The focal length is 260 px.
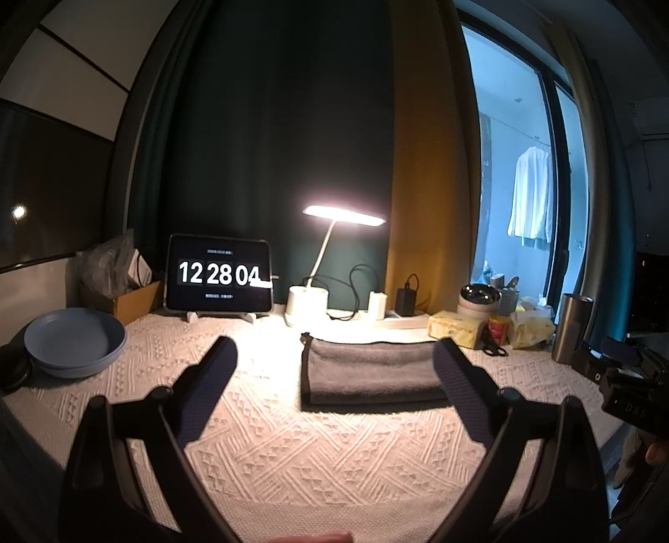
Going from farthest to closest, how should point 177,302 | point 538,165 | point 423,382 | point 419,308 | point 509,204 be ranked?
point 509,204
point 538,165
point 419,308
point 177,302
point 423,382

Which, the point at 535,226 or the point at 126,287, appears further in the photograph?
the point at 535,226

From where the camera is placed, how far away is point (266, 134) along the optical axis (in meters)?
0.570

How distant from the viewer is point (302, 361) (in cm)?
37.7

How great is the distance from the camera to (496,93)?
1.870 m

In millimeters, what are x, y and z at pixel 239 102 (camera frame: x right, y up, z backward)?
(-242, 438, -533)

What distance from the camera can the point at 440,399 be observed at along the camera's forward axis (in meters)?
0.316

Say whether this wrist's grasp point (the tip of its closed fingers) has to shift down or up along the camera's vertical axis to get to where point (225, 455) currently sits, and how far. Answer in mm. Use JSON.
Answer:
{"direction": "down", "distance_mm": 144}

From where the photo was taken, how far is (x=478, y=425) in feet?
0.211

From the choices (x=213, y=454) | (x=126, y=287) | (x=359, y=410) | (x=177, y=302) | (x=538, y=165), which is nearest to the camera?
(x=213, y=454)

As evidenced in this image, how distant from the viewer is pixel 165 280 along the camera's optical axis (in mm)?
472

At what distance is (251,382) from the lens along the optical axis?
1.051 feet

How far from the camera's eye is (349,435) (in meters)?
0.244

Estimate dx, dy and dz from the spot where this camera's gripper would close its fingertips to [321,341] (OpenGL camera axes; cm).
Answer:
(-2.0, -8.9, -30.7)

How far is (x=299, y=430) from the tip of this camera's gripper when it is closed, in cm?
18.6

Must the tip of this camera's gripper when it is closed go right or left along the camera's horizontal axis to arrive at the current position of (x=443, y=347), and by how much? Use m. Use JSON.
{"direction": "right", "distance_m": 0.047}

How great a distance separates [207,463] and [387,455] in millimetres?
181

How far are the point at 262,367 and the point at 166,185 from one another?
1.731 feet

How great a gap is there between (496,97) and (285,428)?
321.8 cm

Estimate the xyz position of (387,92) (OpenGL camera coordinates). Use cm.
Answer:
(15.0, 48.7, -56.8)

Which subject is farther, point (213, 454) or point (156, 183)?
point (156, 183)

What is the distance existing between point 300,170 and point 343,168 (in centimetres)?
10.7

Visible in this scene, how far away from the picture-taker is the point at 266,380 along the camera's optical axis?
0.333 m

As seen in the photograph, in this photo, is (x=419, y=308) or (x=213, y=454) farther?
(x=419, y=308)

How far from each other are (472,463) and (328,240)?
1.671 feet

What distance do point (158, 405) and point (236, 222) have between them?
59.4 centimetres

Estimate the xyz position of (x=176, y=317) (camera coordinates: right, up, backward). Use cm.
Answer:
(-33.5, -10.1, -47.2)
